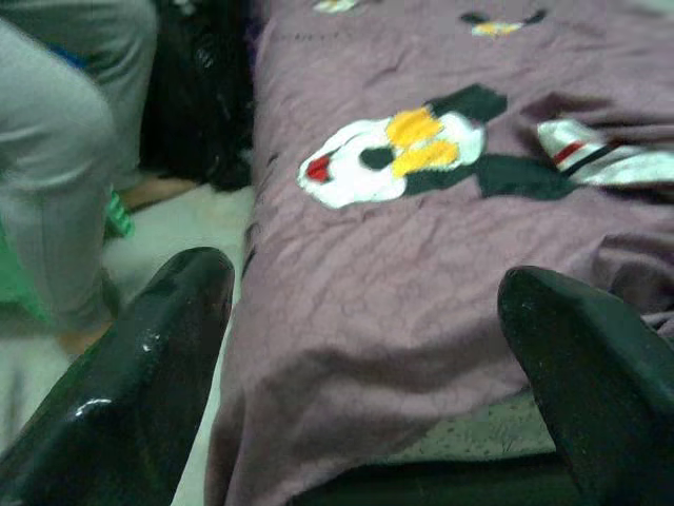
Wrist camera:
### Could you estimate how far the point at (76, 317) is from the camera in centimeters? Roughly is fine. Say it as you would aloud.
Seventy-three centimetres

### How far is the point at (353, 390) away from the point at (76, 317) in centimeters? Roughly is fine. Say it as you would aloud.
Sixty-five centimetres

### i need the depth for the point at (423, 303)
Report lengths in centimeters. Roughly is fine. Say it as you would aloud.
Twenty-six centimetres

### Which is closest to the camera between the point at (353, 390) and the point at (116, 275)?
The point at (353, 390)

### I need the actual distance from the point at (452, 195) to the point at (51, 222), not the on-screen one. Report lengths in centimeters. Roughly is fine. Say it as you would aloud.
Fifty-two centimetres

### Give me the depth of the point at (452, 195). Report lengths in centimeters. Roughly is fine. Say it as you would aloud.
Thirty-five centimetres

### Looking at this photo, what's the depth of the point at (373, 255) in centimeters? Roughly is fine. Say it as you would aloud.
Thirty-one centimetres

